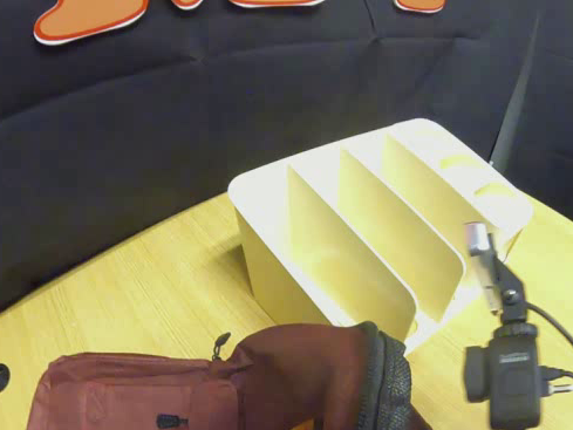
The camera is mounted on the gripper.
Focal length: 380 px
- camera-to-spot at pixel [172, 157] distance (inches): 20.8
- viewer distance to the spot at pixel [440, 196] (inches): 18.4
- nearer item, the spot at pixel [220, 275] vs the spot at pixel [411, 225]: spot at pixel [411, 225]
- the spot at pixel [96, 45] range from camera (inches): 13.1
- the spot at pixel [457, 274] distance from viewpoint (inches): 14.7
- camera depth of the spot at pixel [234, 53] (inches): 17.9
